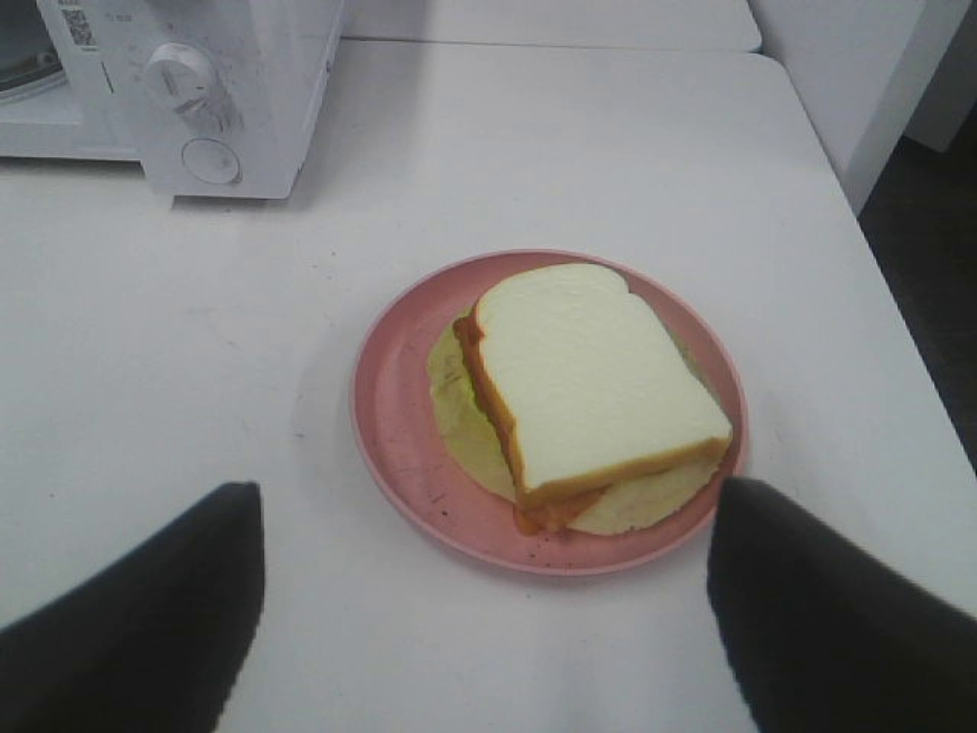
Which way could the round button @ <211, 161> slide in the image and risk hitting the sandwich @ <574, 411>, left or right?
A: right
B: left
A: right
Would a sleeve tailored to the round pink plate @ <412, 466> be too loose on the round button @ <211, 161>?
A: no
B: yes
B: yes
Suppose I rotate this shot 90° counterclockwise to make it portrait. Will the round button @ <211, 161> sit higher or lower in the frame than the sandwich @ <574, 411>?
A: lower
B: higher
A: lower
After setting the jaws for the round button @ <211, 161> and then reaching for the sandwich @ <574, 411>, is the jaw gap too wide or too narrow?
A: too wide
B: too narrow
B: too narrow
